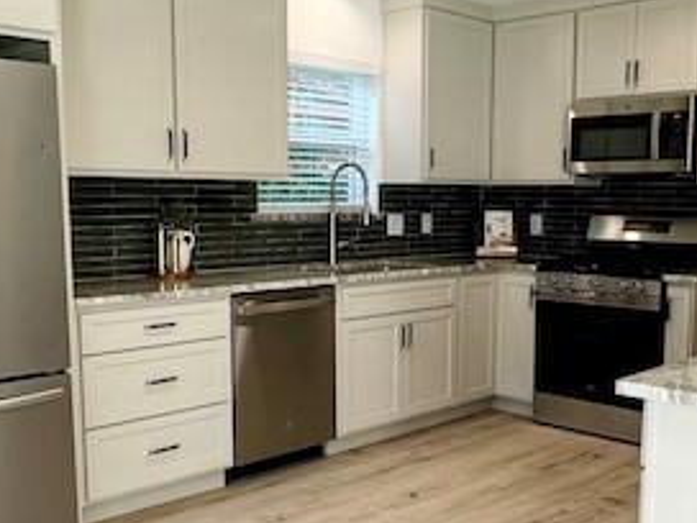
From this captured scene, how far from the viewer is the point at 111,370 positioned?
3366 millimetres

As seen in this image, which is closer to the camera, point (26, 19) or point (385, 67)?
point (26, 19)

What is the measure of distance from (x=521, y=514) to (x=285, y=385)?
1185mm

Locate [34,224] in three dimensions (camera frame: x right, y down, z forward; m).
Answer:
(-1.00, -0.11, 2.91)

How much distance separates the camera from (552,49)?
4.97 meters

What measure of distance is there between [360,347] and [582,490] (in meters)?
1.26

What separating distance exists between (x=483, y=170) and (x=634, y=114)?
101 centimetres

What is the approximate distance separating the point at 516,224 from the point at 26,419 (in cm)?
346

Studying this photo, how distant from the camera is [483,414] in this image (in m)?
5.08

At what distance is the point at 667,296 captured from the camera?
4.22 m

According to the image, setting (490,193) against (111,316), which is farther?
(490,193)

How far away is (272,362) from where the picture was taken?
3909 mm

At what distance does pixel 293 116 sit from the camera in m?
4.72

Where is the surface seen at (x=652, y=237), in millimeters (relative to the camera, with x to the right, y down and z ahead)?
(1710, -134, 4859)

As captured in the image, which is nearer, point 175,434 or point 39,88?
point 39,88

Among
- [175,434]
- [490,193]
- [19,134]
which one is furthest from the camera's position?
[490,193]

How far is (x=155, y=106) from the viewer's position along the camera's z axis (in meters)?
3.72

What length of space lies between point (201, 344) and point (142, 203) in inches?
31.1

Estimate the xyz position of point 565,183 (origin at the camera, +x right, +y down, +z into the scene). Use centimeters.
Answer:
(125, -44, 502)

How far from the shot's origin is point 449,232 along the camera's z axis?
558 centimetres

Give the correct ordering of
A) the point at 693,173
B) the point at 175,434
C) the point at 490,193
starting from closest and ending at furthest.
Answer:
the point at 175,434 → the point at 693,173 → the point at 490,193

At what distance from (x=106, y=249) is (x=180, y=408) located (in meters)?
0.82

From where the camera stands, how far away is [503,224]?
558cm
